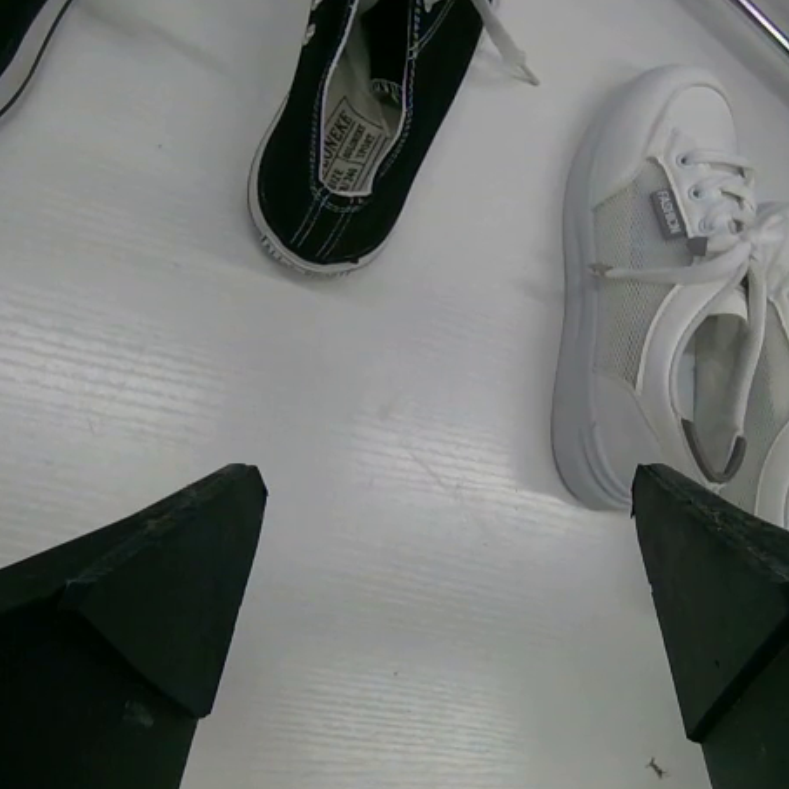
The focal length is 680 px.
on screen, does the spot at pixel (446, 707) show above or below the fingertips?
below
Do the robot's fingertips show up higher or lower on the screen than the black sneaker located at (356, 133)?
lower
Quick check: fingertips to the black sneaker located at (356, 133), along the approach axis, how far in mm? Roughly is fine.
204 mm
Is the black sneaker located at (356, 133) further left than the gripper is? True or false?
true
